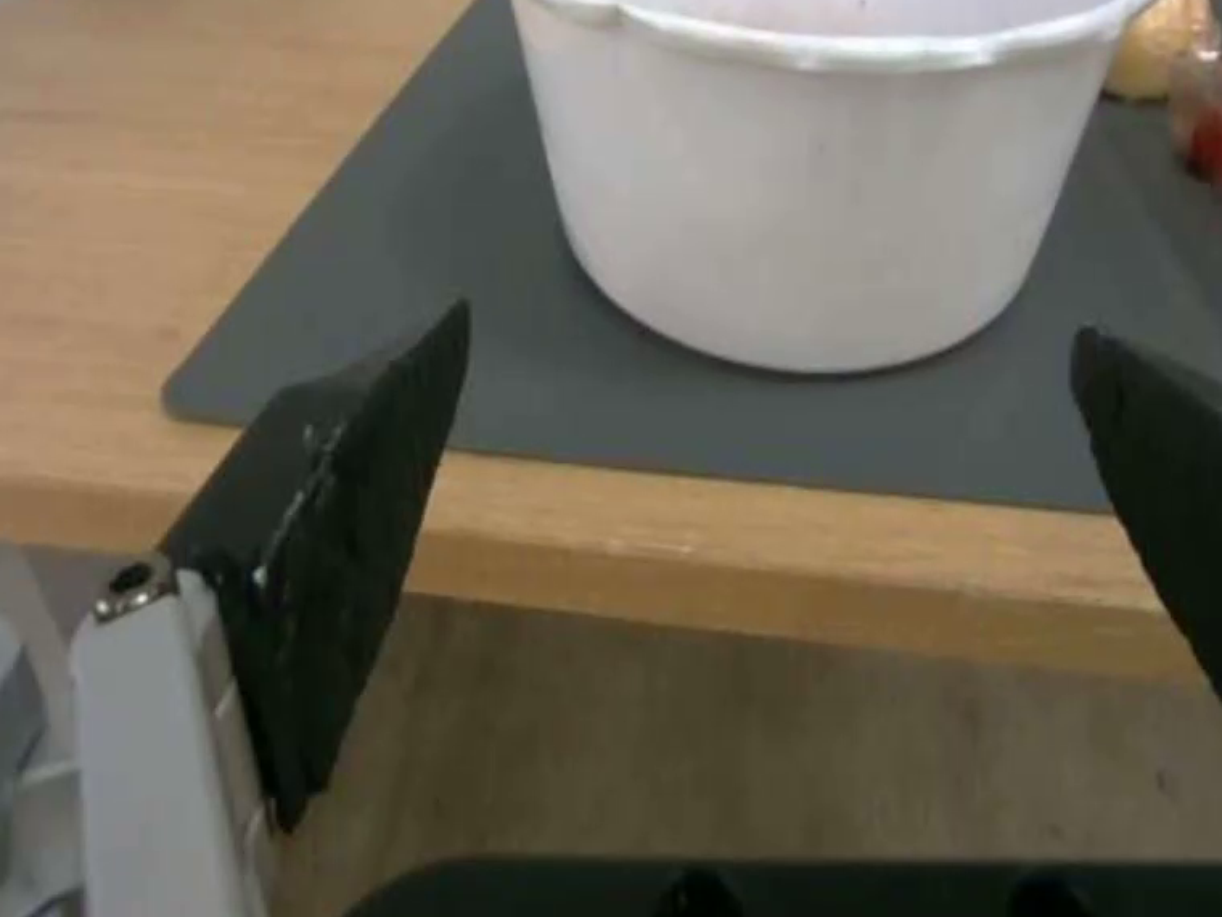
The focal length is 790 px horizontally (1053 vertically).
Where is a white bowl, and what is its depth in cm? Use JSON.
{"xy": [742, 116], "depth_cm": 19.9}
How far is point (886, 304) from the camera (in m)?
0.23
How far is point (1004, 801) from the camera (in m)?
0.97
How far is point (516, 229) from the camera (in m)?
0.31
